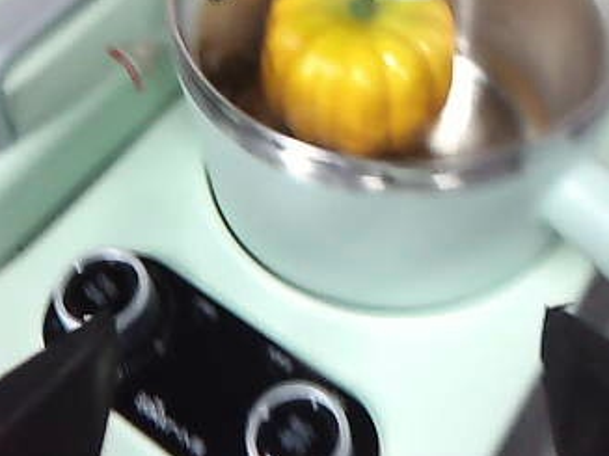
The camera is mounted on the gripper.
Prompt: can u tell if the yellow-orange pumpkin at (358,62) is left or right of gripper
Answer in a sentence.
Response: Horizontally, the yellow-orange pumpkin at (358,62) is offset from the gripper to the right.

